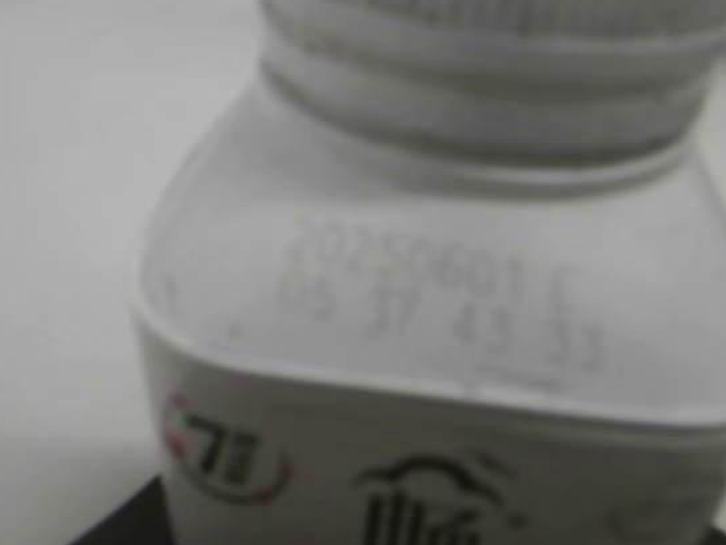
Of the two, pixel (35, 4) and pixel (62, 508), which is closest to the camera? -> Pretty sure it's pixel (62, 508).
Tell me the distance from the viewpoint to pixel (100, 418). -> It's about 14.4 centimeters away.
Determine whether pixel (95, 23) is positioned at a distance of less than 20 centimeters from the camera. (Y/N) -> N.
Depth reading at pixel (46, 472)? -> Its depth is about 13.2 centimeters.
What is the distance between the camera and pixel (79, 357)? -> 16.1 centimeters or so.
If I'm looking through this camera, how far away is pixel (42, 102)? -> About 28.3 centimeters.
